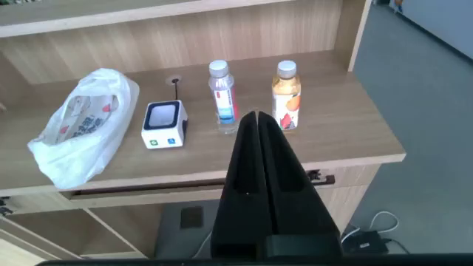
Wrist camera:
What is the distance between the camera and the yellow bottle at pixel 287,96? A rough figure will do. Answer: around 54 cm
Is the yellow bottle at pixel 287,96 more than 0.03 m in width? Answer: yep
